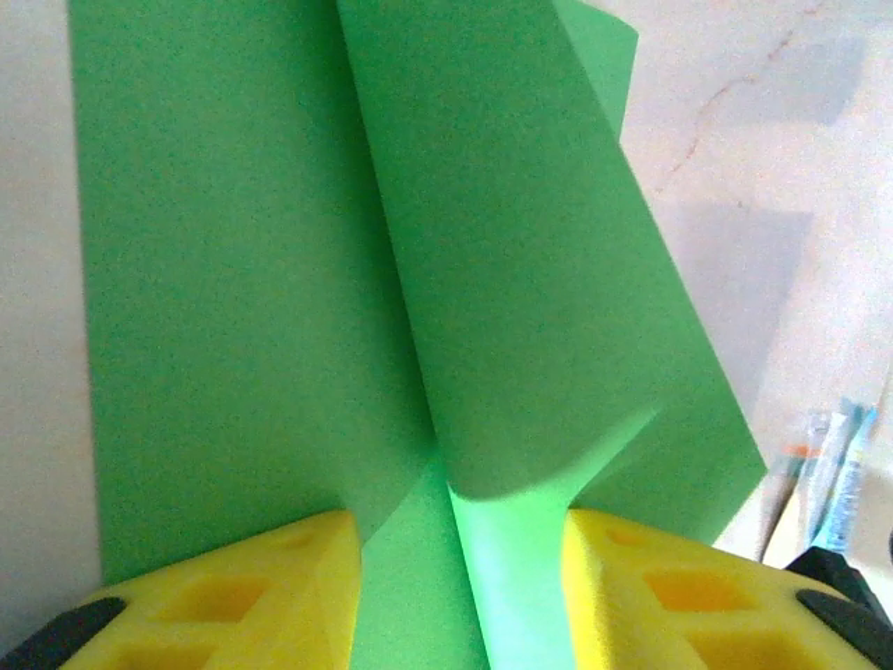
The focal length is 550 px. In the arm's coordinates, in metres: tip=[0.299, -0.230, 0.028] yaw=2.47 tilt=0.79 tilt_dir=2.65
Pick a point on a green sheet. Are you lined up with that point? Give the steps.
Green sheet: at (258, 359)
Going straight down, the gripper lands at: (415, 511)
Gap right in the picture ~ -0.024 m
Gap up in the picture ~ 0.037 m
Picture right, in the arm's axes = (cos(yaw), sin(yaw)) = (cos(2.47), sin(2.47)) = (-0.783, 0.622)
Picture up, in the arm's axes = (-sin(yaw), cos(yaw)) = (-0.622, -0.783)
Move = gap right * picture right + gap up * picture up = -0.024 * (-0.783, 0.622) + 0.037 * (-0.622, -0.783) = (-0.004, -0.044) m
New position = tip + move = (0.299, -0.230) + (-0.004, -0.044) = (0.295, -0.274) m
Distance to move = sqrt((-0.004)**2 + (-0.044)**2) = 0.044 m
Lined up (within 0.02 m)? 0.044 >= 0.02, so no
